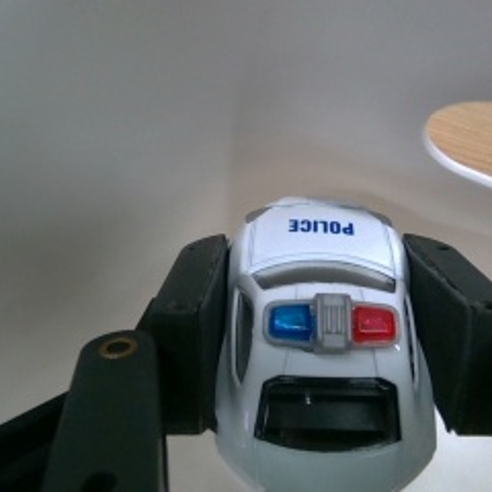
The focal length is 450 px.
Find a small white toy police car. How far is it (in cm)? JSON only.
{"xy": [326, 404], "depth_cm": 7.3}
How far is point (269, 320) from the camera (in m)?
0.078
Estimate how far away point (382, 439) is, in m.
0.071
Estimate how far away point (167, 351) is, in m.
0.071
